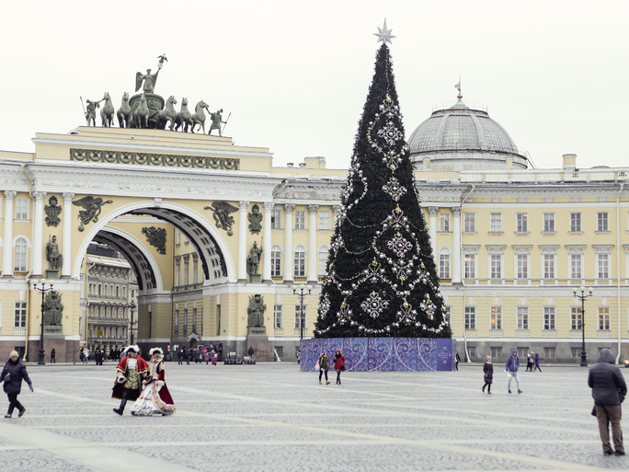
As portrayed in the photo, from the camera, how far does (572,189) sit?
78194 millimetres

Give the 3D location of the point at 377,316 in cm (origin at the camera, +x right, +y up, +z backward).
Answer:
(292, -375, -4885)

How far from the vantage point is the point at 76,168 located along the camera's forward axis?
7103 centimetres

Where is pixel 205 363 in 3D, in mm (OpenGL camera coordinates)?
(-7157, -8396, -69259)

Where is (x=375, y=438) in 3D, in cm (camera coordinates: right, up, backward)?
(112, -370, -1927)

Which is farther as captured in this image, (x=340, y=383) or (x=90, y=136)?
(x=90, y=136)

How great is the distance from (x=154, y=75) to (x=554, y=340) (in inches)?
1384

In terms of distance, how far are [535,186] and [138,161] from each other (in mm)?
29241

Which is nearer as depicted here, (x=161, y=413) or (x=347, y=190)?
(x=161, y=413)

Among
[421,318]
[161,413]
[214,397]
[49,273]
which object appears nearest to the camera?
[161,413]

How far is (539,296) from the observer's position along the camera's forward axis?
79.0 metres

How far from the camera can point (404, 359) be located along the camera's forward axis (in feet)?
161

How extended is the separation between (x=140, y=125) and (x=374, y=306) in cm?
3175

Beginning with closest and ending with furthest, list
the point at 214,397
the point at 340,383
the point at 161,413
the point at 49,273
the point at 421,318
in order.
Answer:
the point at 161,413, the point at 214,397, the point at 340,383, the point at 421,318, the point at 49,273

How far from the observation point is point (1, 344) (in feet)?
228

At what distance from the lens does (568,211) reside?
258ft

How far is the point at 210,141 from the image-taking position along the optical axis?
75575 mm

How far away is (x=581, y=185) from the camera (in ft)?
255

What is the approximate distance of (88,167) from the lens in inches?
2806

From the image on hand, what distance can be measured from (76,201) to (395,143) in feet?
95.3

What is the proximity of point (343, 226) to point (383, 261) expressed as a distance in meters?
2.81

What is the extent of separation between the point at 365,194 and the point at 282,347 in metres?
28.5

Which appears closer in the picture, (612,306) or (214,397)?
(214,397)
